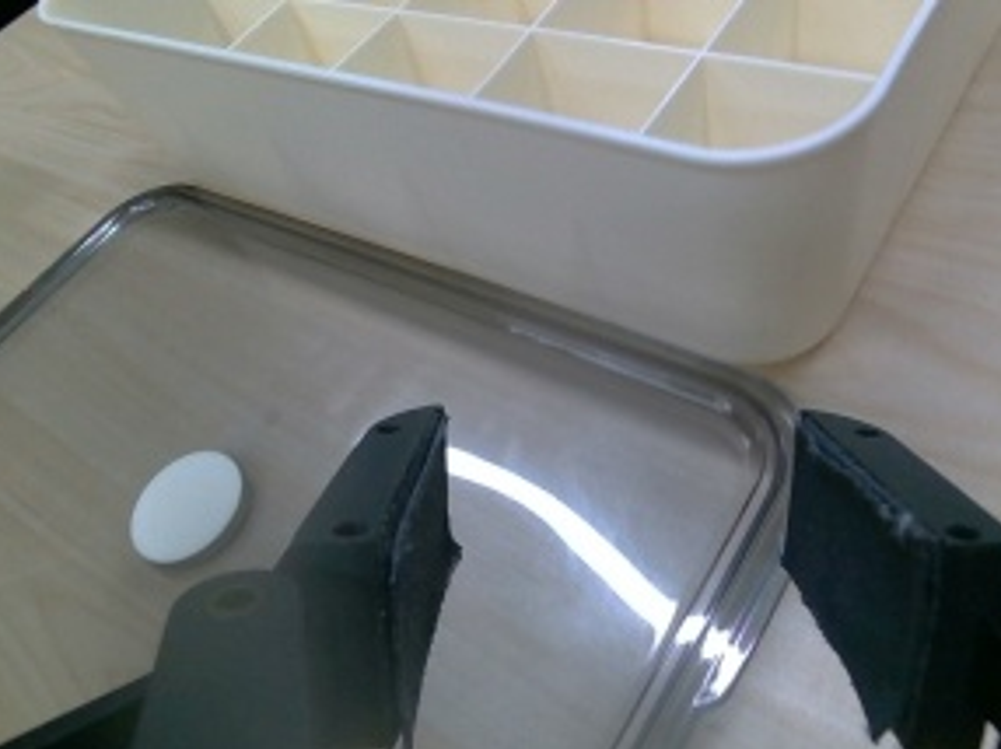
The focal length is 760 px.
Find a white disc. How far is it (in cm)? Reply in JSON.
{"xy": [190, 505], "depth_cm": 21.5}
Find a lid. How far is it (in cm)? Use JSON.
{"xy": [225, 330], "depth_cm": 26.1}
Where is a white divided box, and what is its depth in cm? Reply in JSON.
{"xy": [642, 159], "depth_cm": 15.1}
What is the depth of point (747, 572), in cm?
17.4
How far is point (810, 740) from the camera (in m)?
0.153
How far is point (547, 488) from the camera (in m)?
0.198
